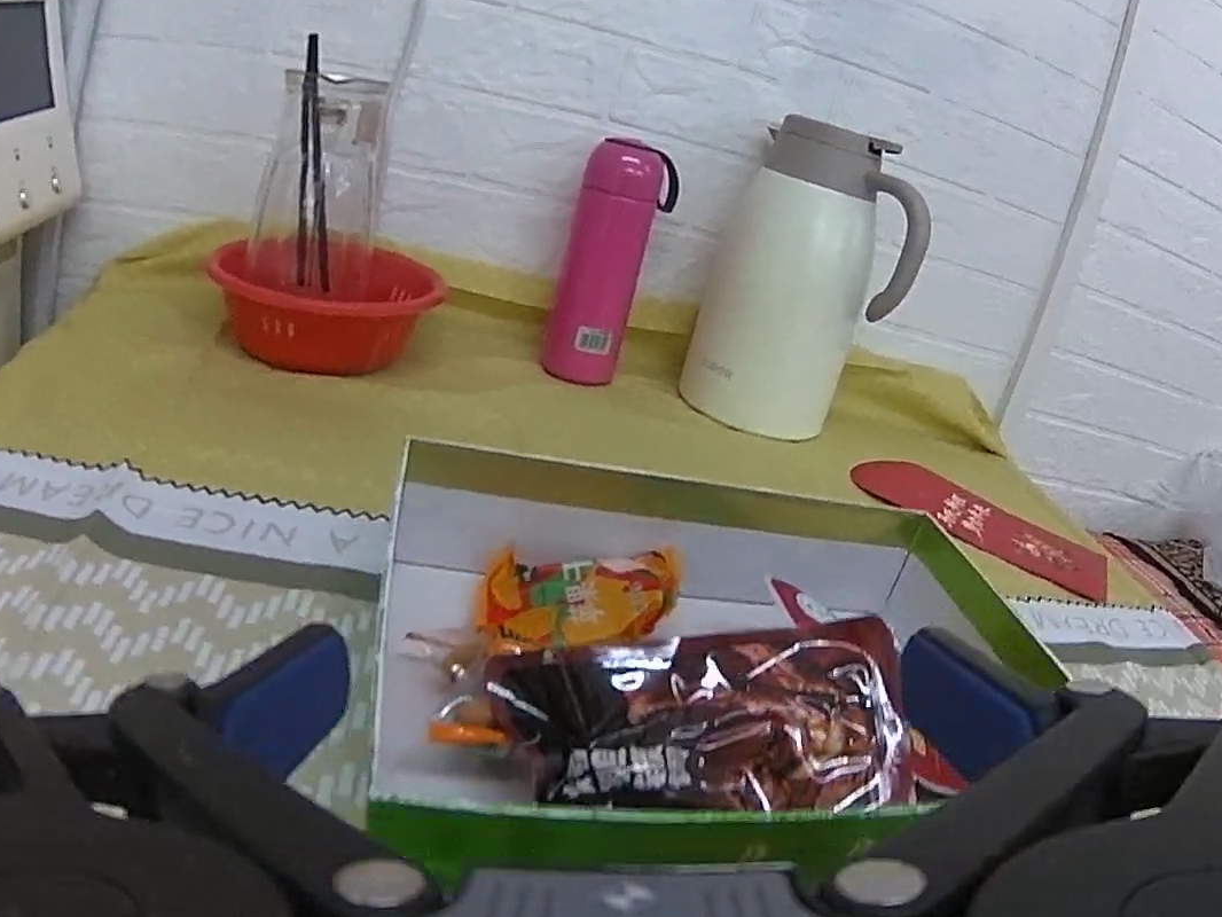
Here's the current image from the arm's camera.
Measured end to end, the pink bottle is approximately 20.4cm.
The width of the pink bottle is 6.2cm.
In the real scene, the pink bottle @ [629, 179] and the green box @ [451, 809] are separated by 54.7cm, point to point.
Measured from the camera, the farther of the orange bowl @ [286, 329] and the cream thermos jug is the cream thermos jug.
